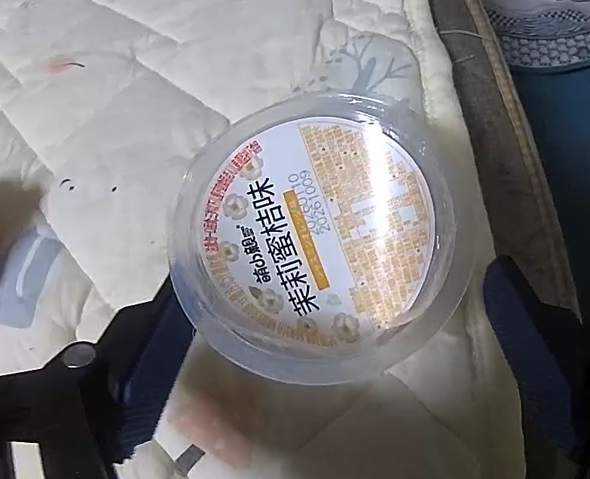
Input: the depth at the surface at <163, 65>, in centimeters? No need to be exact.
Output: 18 cm.
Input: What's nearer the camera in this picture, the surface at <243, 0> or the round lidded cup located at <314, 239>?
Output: The round lidded cup located at <314, 239>.
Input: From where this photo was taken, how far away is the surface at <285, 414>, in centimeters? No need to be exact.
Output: 12 cm.
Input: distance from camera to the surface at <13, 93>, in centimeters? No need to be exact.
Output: 21 cm.
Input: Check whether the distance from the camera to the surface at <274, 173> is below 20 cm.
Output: Yes.
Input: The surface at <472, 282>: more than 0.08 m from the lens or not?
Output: Yes.
